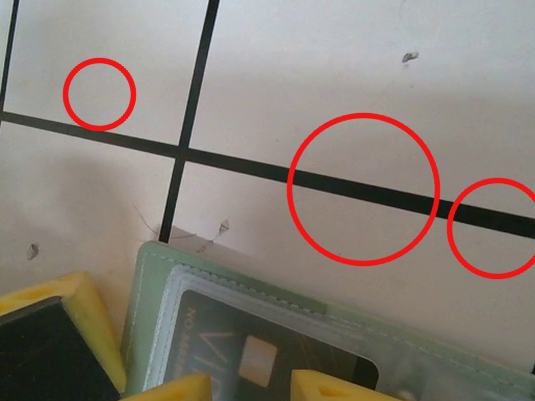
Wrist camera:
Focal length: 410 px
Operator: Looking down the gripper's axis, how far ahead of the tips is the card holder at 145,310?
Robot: The card holder at 145,310 is 33 mm ahead.
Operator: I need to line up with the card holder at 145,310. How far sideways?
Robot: Roughly 31 mm left.
